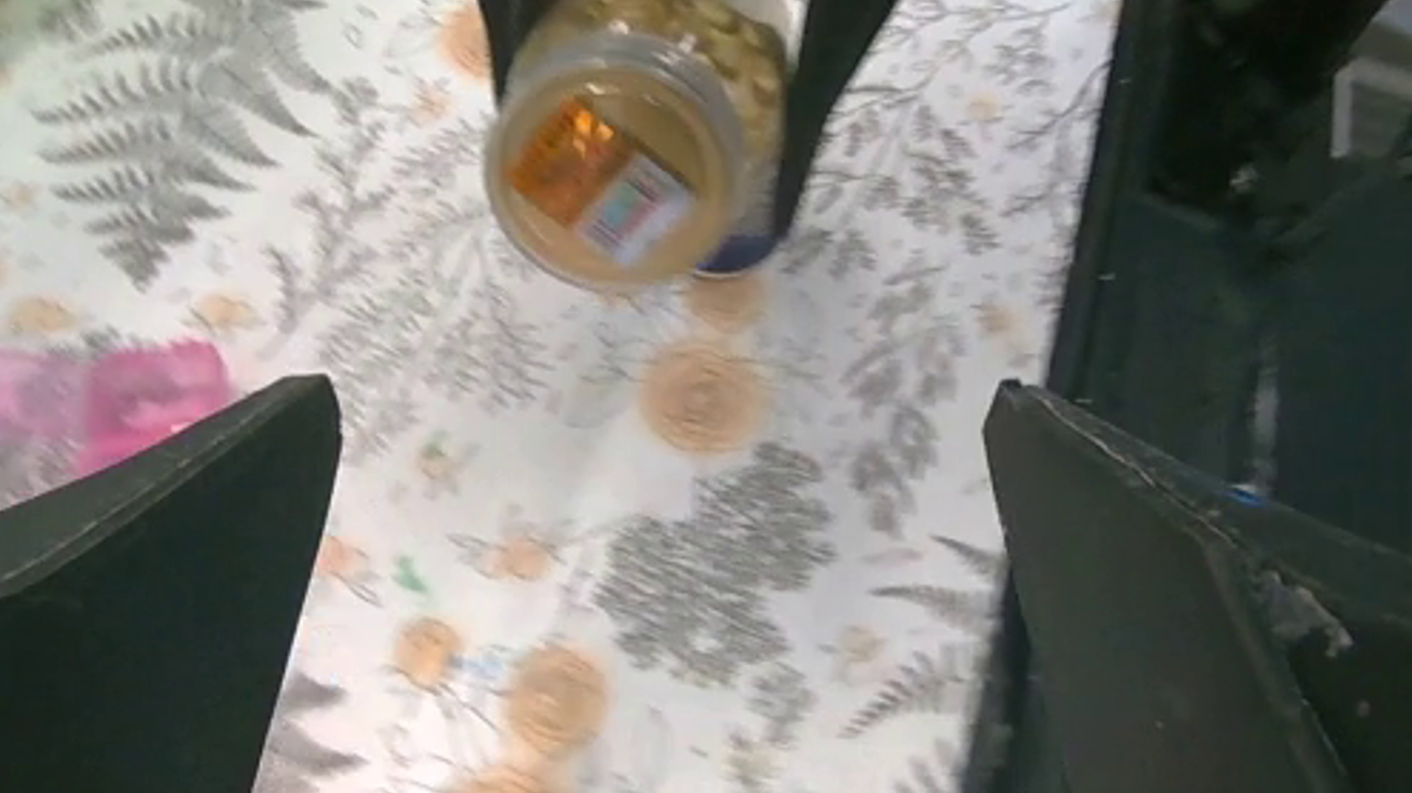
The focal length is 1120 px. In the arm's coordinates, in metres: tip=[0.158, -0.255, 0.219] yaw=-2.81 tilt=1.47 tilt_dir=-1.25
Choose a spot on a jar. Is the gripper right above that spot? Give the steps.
Jar: pixel (634, 141)
Going straight down, the gripper lands at: (585, 728)
Error right in the image ≈ -0.006 m, after correcting for the viewing angle (in raw pixels, the point is right of the landing spot)
Error up in the image ≈ 0.044 m
Image right, in the arm's axes = (cos(yaw), sin(yaw)) = (cos(-2.81), sin(-2.81)) = (-0.946, -0.326)
Image up, in the arm's axes = (-sin(yaw), cos(yaw)) = (0.326, -0.946)
Move = error right · image right + error up · image up = -0.006 · (-0.946, -0.326) + 0.044 · (0.326, -0.946) = (0.020, -0.040) m
New position = tip + move = (0.158, -0.255) + (0.020, -0.040) = (0.178, -0.295) m
Length of the move = √(0.020² + (-0.040)²) = 0.045 m
Lined up (within 0.02 m)? 0.045 ≥ 0.02, so no
